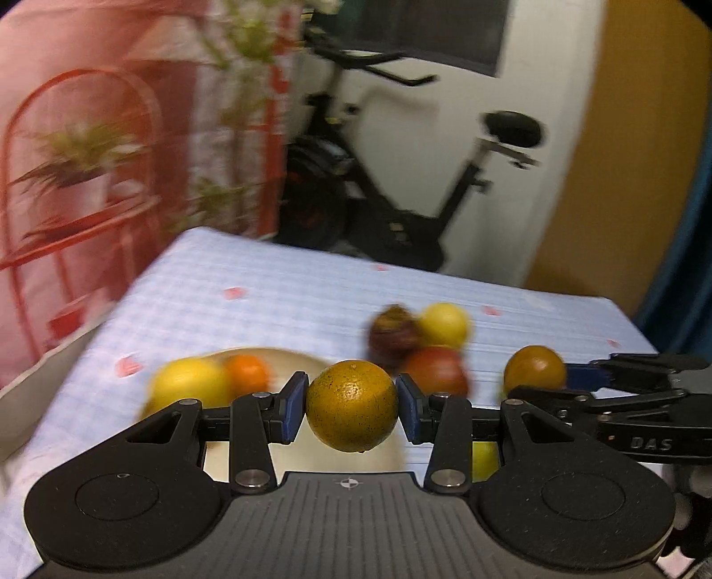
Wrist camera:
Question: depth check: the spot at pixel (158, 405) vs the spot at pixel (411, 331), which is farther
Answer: the spot at pixel (411, 331)

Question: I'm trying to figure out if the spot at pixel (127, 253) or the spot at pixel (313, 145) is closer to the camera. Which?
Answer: the spot at pixel (127, 253)

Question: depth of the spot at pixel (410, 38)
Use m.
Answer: 1.153 metres

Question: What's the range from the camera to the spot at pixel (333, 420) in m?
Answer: 0.125 metres

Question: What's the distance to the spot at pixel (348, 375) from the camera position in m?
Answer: 0.132 metres

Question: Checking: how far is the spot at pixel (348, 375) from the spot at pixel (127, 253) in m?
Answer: 0.834 metres

